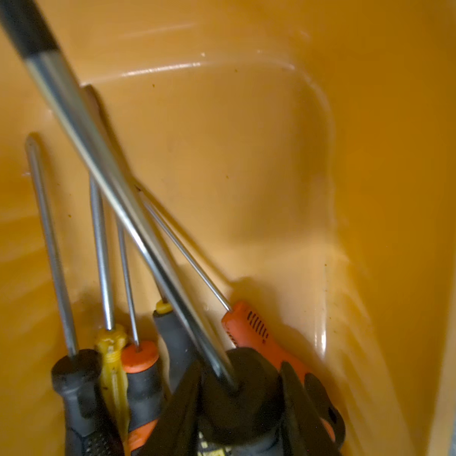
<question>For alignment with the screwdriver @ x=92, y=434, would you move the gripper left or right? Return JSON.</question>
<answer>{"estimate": "left"}</answer>
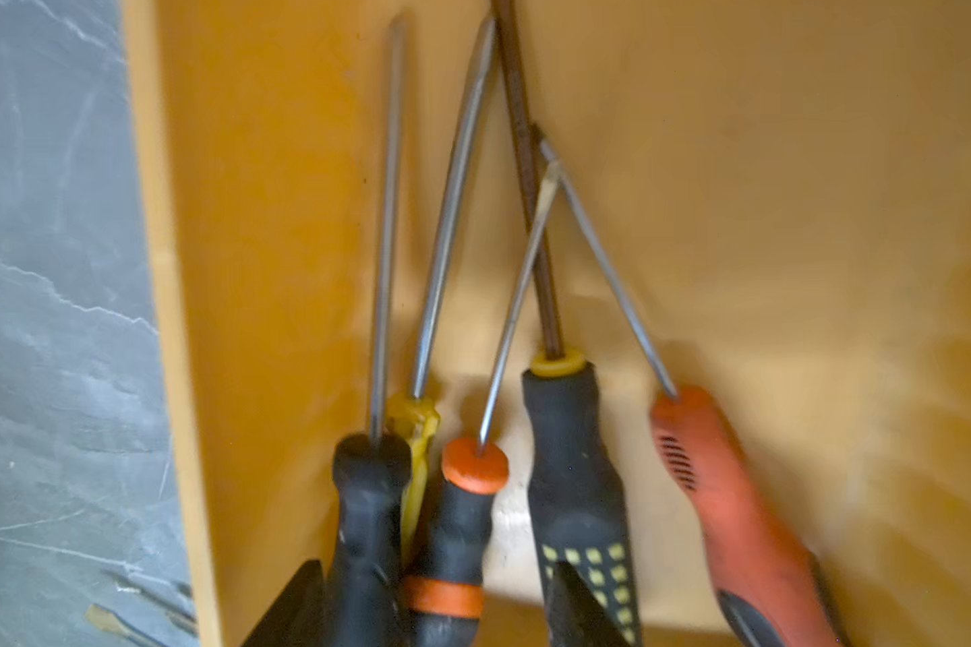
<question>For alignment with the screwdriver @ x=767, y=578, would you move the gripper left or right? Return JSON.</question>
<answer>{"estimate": "right"}</answer>
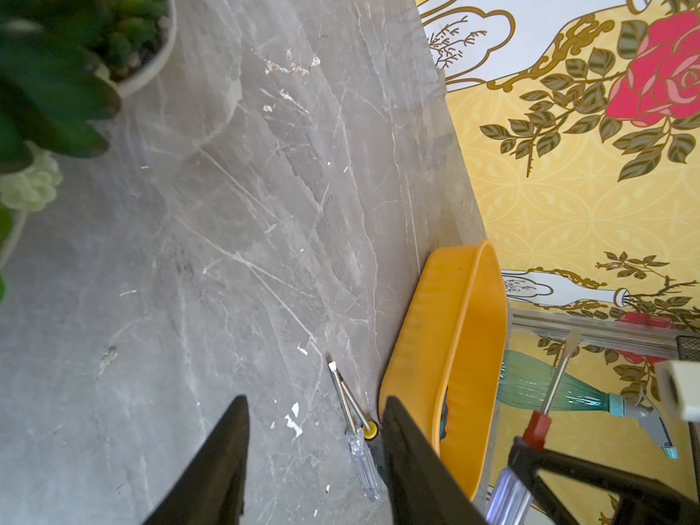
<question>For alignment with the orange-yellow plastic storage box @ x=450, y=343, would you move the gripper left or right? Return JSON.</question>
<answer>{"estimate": "right"}</answer>
